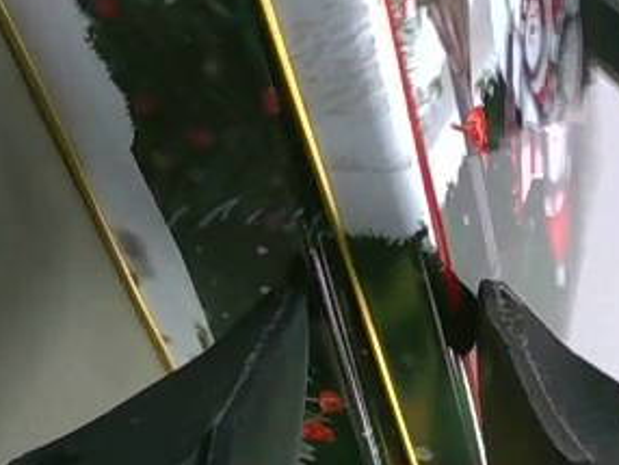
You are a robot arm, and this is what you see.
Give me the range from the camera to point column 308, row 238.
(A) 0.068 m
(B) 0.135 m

(B) 0.135 m

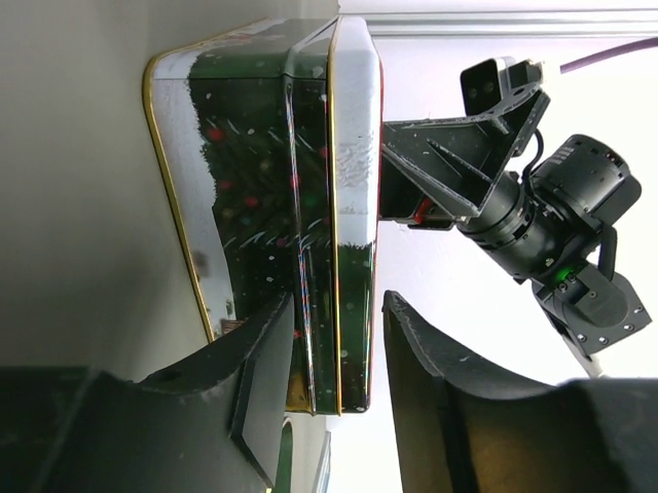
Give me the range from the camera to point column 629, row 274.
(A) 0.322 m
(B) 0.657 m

(B) 0.657 m

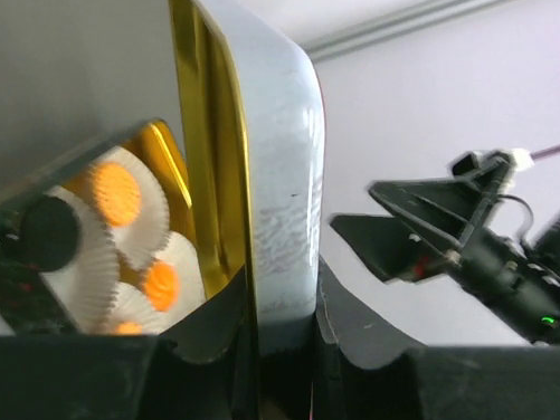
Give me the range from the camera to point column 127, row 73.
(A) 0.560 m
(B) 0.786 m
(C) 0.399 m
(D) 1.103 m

(C) 0.399 m

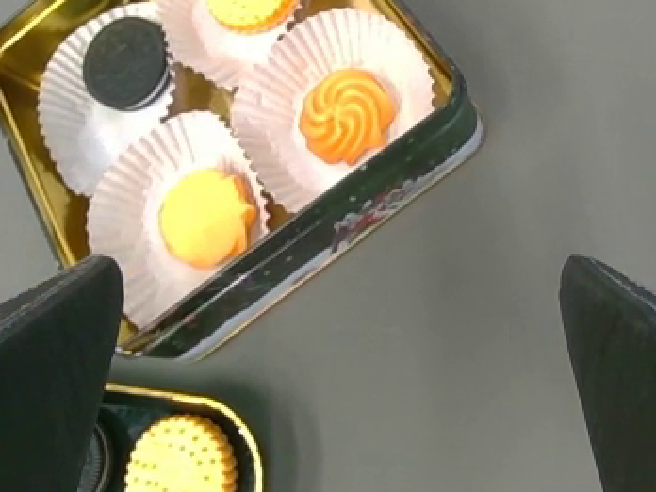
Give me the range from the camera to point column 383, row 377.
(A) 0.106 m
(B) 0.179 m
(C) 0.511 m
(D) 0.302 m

(D) 0.302 m

